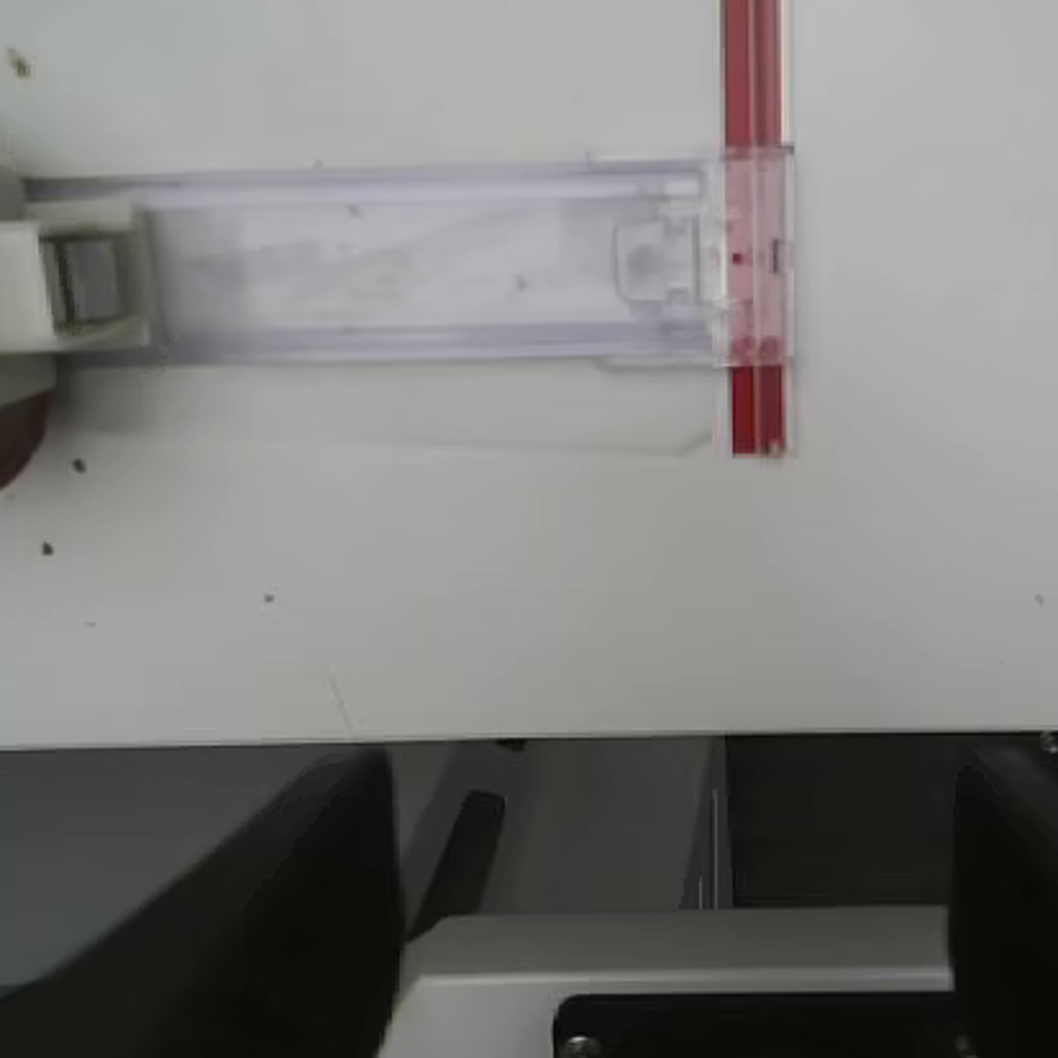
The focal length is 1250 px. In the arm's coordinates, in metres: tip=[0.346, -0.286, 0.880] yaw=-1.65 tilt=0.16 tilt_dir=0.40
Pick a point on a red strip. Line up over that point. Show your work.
Red strip: pixel (754, 67)
Spot straight below the gripper: (720, 525)
Offset right in the picture ≈ 0.003 m
Offset up in the picture ≈ 0.084 m
Picture right, in the arm's axes = (cos(yaw), sin(yaw)) = (cos(-1.65), sin(-1.65)) = (-0.079, -0.997)
Picture up, in the arm's axes = (-sin(yaw), cos(yaw)) = (0.997, -0.079)
Move = offset right × picture right + offset up × picture up = 0.003 × (-0.079, -0.997) + 0.084 × (0.997, -0.079) = (0.084, -0.010) m
Target = tip + move = (0.346, -0.286) + (0.084, -0.010) = (0.430, -0.296) m
Length of the move = √(0.084² + (-0.010)²) = 0.085 m
Lined up before moving (within 0.02 m)? 0.085 ≥ 0.02, so no
